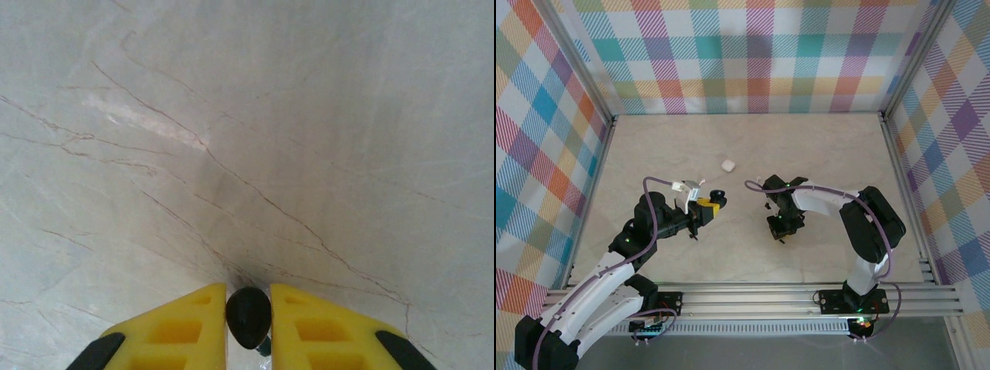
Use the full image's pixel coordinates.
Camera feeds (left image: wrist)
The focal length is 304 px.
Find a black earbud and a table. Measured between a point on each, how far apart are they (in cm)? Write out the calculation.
Black earbud: pixel (249, 318), depth: about 8.3 cm
Table: pixel (308, 116), depth: about 6.5 cm
Difference in the image plane: about 5.3 cm
Depth difference = 8.3 - 6.5 = 1.8 cm
Straight-line distance = sqrt(difference in the image plane^2 + depth difference^2) = sqrt(5.3^2 + 1.8^2) = 5.6 cm
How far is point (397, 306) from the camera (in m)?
0.090
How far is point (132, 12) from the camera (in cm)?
6.0
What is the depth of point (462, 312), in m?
0.087
